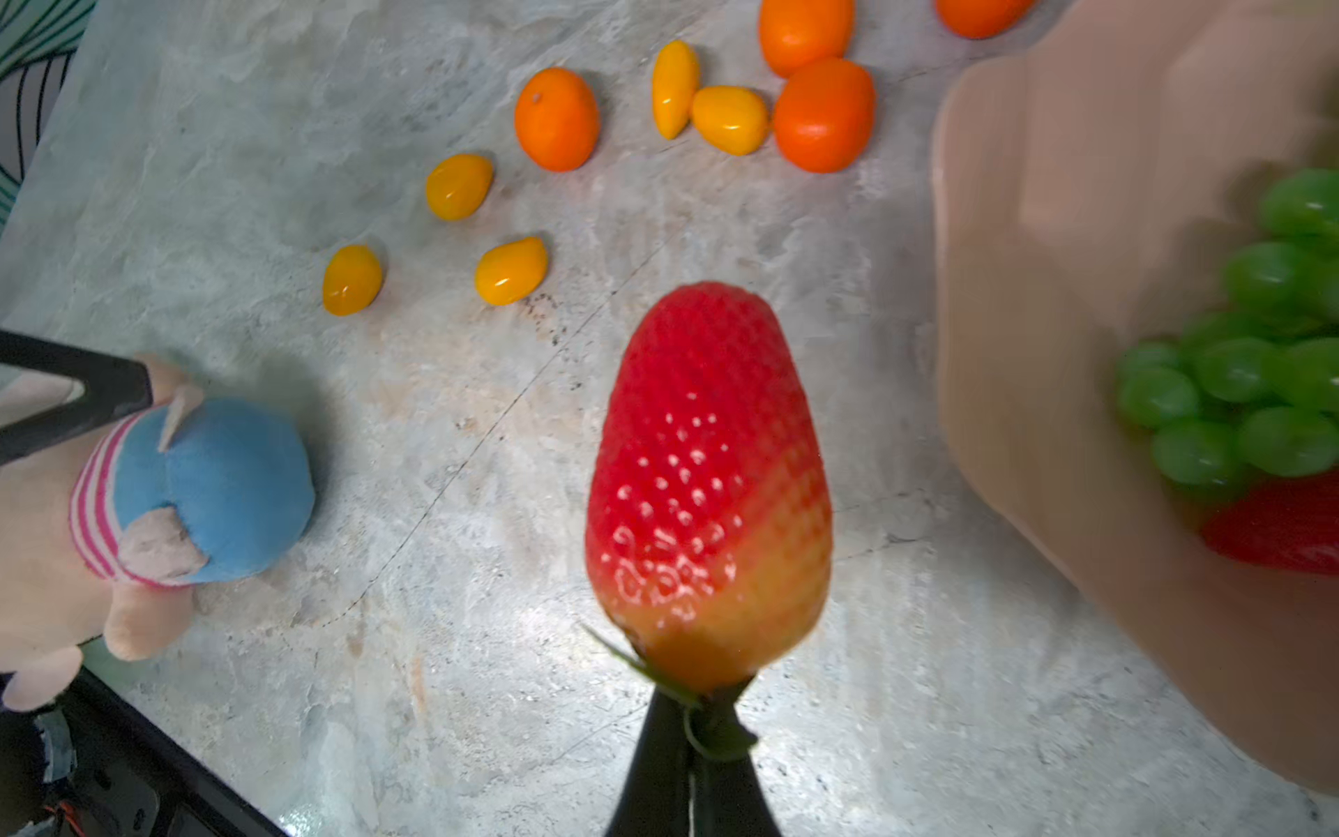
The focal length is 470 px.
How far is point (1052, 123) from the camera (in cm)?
16.4
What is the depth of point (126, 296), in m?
0.317
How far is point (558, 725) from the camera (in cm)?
21.7
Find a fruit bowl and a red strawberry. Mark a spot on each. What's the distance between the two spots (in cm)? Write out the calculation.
Fruit bowl: pixel (1118, 141), depth ≈ 17.4 cm
Red strawberry: pixel (708, 518), depth ≈ 6.6 cm
Gap across the image ≈ 19.1 cm
Depth gap = 17.4 - 6.6 = 10.8 cm
Total distance = sqrt(gap across the image^2 + depth gap^2) = sqrt(19.1^2 + 10.8^2) = 21.9 cm
